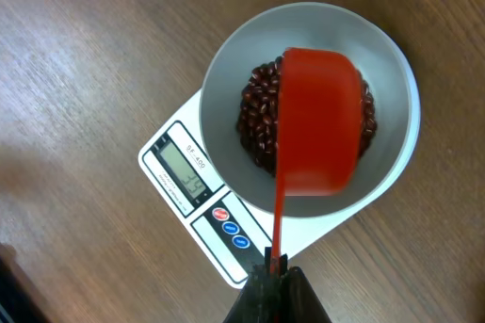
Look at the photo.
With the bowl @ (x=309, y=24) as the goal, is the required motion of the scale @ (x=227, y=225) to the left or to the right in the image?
right
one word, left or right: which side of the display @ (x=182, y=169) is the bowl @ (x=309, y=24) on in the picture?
right
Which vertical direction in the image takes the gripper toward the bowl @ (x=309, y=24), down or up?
up
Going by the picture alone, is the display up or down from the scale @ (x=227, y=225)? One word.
up
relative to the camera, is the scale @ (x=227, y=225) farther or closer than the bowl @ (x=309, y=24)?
farther
